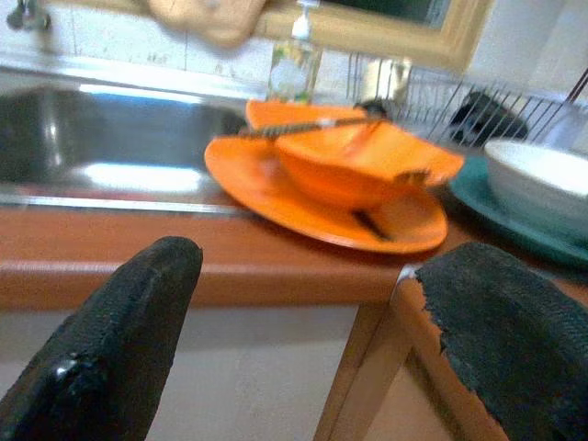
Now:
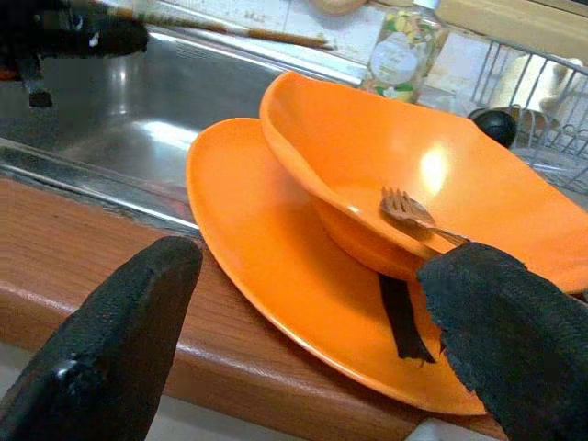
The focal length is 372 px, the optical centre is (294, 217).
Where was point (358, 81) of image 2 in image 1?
[263, 96]
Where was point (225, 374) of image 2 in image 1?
[302, 273]
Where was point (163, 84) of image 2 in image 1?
[90, 130]
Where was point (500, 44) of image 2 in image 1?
[357, 55]
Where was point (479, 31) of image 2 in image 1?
[338, 47]
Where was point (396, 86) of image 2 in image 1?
[295, 96]
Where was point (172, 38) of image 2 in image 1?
[89, 88]
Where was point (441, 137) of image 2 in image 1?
[353, 125]
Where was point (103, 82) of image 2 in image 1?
[35, 135]
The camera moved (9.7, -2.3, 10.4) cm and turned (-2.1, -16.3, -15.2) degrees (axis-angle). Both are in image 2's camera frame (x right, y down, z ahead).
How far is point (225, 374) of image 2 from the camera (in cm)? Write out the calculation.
In image 1: (302, 273)
Lens distortion: small
Without the rotation = (302, 273) rotated by (2.1, 16.3, 15.2) degrees = (396, 276)
Disparity in x = 396 - 225 = 171 px
Pixels from centre = 396 - 294 = 102 px
Depth = (focal length × move right - pixels from centre × move ahead) / disparity = (372 × 9.7 - 102 × 10.4) / 171 = (3608.4 - 1060.8) / 171 = 2547.6 / 171 = 14.9 cm
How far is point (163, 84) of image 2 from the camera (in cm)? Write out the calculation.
In image 1: (90, 130)
Lens distortion: small
Without the rotation = (90, 130) rotated by (2.1, 16.3, 15.2) degrees = (237, 91)
Disparity in x = 237 - 163 = 74 px
Pixels from centre = 237 - 294 = -57 px
Depth = (focal length × move right - pixels from centre × move ahead) / disparity = (372 × 9.7 - (-57) × 10.4) / 74 = (3608.4 - (-592.8)) / 74 = 4201.2 / 74 = 56.8 cm
